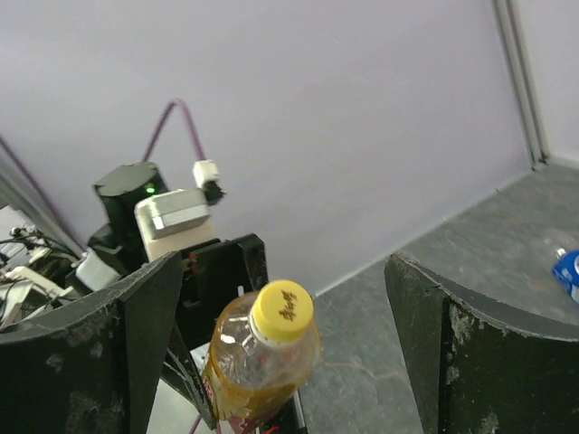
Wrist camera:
Looking at the picture, what's the actual width of the yellow cap at <282, 312> in mm?
Answer:
About 29 millimetres.
